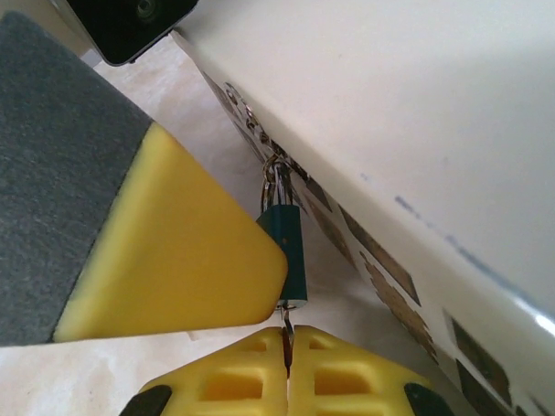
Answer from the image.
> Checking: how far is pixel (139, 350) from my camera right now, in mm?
152 millimeters
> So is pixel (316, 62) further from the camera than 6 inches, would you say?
no
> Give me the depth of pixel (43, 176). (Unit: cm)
5.0 centimeters
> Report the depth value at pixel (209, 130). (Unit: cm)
25.9 centimeters
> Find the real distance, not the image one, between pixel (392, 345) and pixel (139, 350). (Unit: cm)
10.5 centimeters
